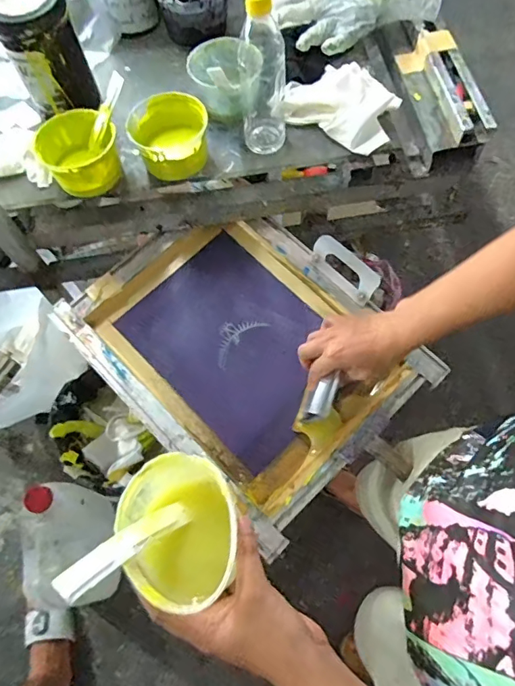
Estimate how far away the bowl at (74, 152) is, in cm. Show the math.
Edges: (33, 154), (119, 154)
True size ≈ 12.4 cm
Size in pixels = 119 − 33 = 86 px
Focal length ≈ 480 px
Distance from the camera = focal length × true size / size in pixels = 480 × 12.4 / 86 = 69.2 cm
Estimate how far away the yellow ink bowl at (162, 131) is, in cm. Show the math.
Edges: (167, 92), (167, 182)
True size ≈ 13.5 cm
Size in pixels = 182 − 92 = 90 px
Distance from the camera = focal length × true size / size in pixels = 480 × 13.5 / 90 = 72.0 cm
